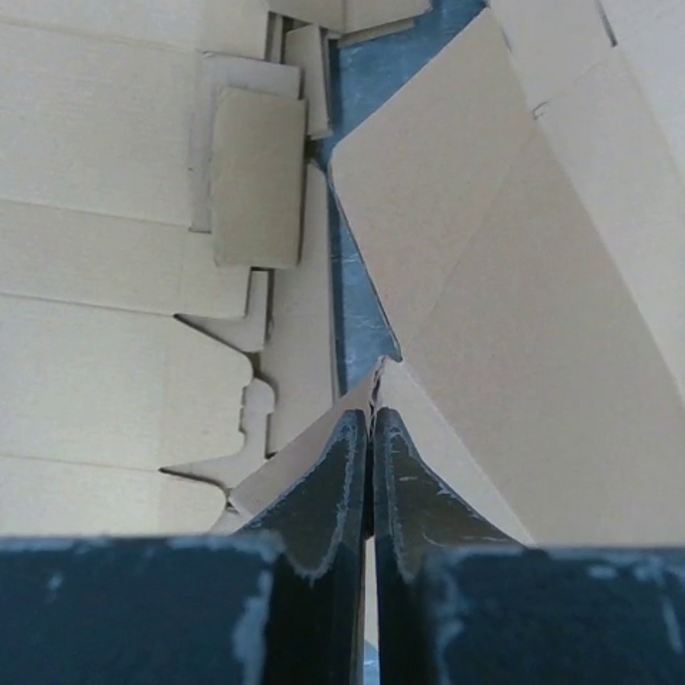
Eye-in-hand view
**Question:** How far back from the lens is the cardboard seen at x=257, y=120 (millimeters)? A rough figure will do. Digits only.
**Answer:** 304

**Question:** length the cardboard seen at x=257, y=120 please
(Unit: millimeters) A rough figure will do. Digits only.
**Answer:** 84

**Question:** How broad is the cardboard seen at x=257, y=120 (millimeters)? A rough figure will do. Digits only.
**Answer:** 48

